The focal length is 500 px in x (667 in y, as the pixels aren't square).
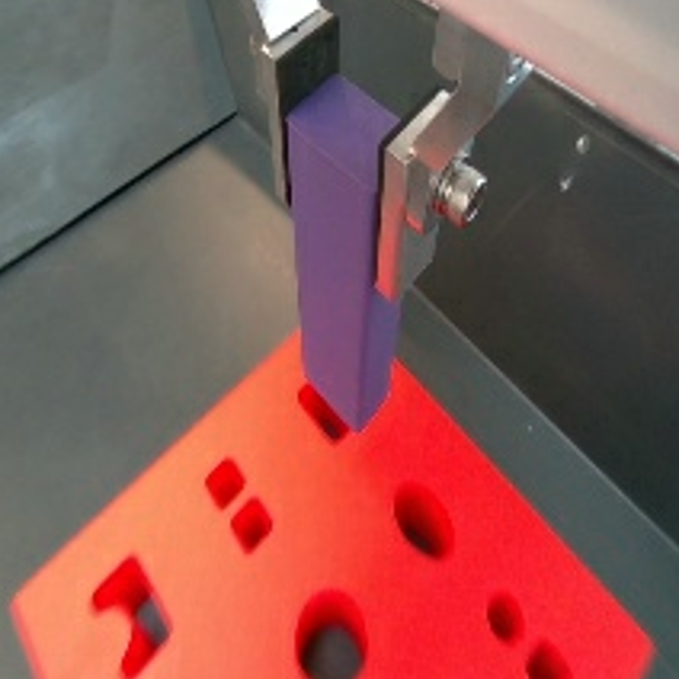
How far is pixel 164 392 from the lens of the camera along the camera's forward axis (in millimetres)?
364

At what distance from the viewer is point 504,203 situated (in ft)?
1.100

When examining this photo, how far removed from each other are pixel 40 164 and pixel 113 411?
0.646 ft

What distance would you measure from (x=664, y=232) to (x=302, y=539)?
229mm

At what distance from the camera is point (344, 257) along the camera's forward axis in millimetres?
144

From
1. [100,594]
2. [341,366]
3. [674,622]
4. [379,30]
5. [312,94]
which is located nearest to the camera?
[312,94]

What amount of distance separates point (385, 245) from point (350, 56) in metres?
0.320

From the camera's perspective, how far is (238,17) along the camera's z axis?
46.0 centimetres

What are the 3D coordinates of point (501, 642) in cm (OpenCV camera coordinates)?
(7.9, 11.0, 24.7)

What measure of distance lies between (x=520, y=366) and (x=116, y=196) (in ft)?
1.215

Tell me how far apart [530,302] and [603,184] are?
78 mm

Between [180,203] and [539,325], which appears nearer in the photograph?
[539,325]

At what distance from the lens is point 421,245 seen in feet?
0.426

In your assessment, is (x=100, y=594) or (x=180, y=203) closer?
(x=100, y=594)

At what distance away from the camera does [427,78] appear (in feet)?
1.163

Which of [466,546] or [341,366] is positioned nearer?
[341,366]

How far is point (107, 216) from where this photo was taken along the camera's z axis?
446mm

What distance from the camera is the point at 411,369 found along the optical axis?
0.375 metres

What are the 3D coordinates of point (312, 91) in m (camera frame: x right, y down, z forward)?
(-0.008, -0.052, 0.137)

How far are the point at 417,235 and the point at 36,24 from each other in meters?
0.457

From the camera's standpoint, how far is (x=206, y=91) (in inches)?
19.57

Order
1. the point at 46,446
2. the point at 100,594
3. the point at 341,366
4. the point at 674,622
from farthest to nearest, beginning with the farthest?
the point at 46,446 → the point at 674,622 → the point at 100,594 → the point at 341,366

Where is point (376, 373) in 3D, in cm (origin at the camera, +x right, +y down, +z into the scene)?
(1.3, 0.9, 18.2)
